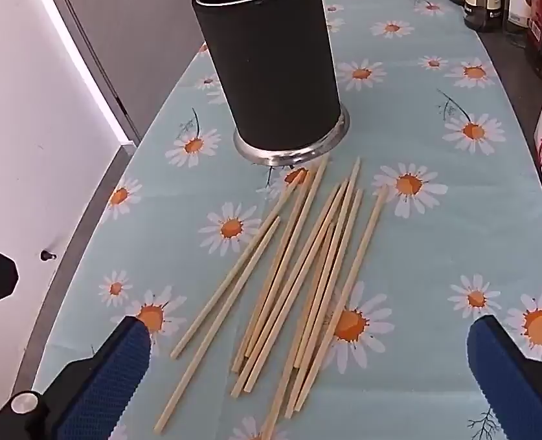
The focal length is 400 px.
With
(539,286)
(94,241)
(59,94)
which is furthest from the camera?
(59,94)

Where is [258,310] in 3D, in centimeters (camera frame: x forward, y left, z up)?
(28.3, 0.9, -6.6)

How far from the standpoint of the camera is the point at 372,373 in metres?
0.24

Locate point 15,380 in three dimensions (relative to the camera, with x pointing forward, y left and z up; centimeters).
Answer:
(125.1, 102.8, -63.2)

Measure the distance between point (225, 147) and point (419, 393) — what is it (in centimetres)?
30.1

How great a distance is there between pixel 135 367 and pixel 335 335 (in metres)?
0.18

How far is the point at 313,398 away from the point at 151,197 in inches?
10.06

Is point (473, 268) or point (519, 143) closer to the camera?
point (473, 268)

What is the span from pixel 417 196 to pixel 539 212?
105 millimetres

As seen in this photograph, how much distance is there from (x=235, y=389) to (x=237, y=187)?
0.612 ft

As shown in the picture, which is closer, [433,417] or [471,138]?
[433,417]

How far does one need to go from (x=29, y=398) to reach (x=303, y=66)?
0.988ft

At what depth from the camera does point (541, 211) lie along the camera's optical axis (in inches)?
10.51

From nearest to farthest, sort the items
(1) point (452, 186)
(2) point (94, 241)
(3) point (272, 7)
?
1. (3) point (272, 7)
2. (1) point (452, 186)
3. (2) point (94, 241)

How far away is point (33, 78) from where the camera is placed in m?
1.34

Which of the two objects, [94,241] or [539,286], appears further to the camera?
[94,241]

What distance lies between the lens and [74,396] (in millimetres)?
74

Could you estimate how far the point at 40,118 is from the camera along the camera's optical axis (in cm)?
141.3

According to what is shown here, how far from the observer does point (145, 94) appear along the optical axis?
167.9 centimetres

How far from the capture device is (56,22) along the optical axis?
4.531 ft

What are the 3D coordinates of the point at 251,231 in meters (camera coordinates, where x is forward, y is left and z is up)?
(0.333, 0.016, -0.009)

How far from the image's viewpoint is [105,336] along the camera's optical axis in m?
0.30

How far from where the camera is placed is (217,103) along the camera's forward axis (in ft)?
1.54
